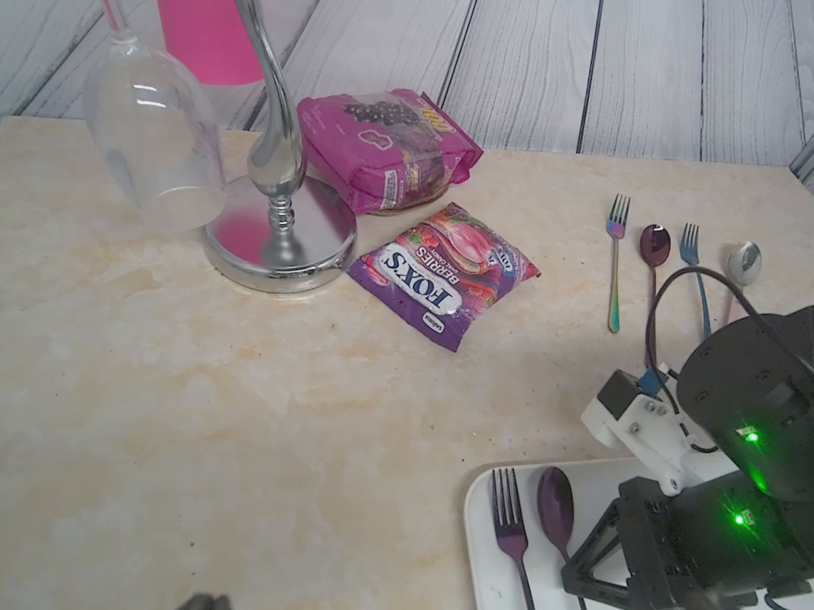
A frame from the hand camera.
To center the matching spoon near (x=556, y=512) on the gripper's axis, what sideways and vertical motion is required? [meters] right by 0.088m, then down by 0.184m
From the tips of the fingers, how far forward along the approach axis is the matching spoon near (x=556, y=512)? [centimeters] 19.3cm
